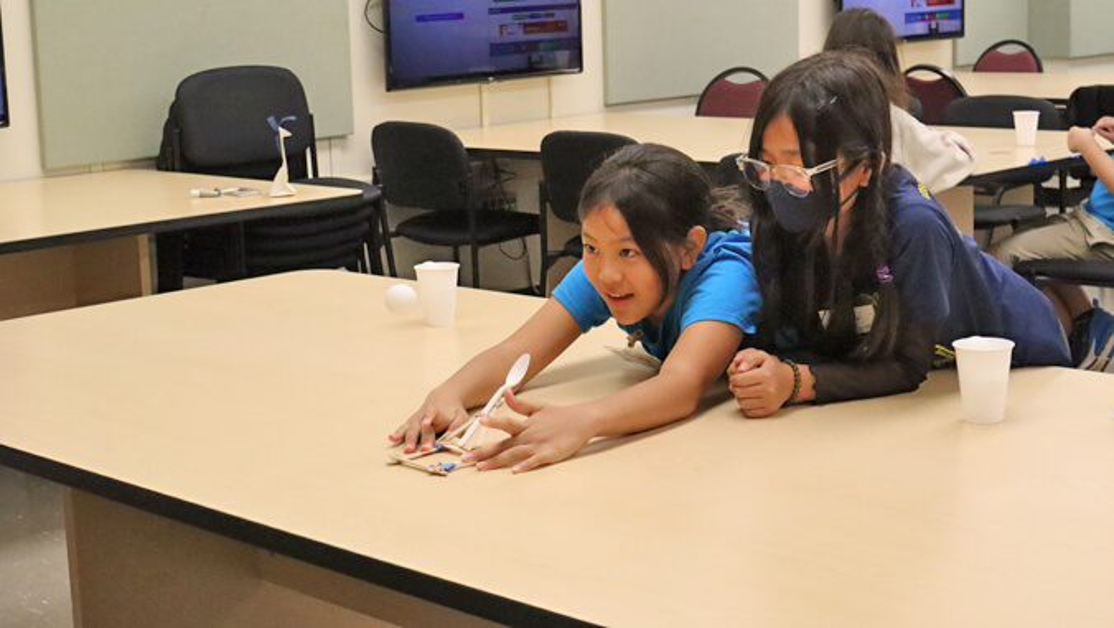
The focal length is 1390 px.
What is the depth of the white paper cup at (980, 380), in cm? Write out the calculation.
Endpoints: (983, 336), (983, 424)
Real span: about 10.2 cm
Span in pixels = 424 - 336 = 88 px
Depth = focal length * real span / span in pixels = 1390 * 10.2 / 88 = 161.1 cm
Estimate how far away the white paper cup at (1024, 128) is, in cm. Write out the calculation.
Endpoints: (1026, 110), (1026, 147)
Real span: about 11.4 cm
Span in pixels = 147 - 110 = 37 px
Depth = focal length * real span / span in pixels = 1390 * 11.4 / 37 = 428.3 cm
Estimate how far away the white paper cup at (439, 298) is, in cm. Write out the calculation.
Endpoints: (435, 261), (436, 327)
Real span: about 10.5 cm
Span in pixels = sqrt((436 - 435)^2 + (327 - 261)^2) = 66 px
Depth = focal length * real span / span in pixels = 1390 * 10.5 / 66 = 221.1 cm
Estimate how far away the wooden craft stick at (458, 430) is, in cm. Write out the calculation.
Endpoints: (436, 442), (474, 419)
Real span: about 5.2 cm
Span in pixels = sqrt((474 - 436)^2 + (442 - 419)^2) = 44 px
Depth = focal length * real span / span in pixels = 1390 * 5.2 / 44 = 164.3 cm
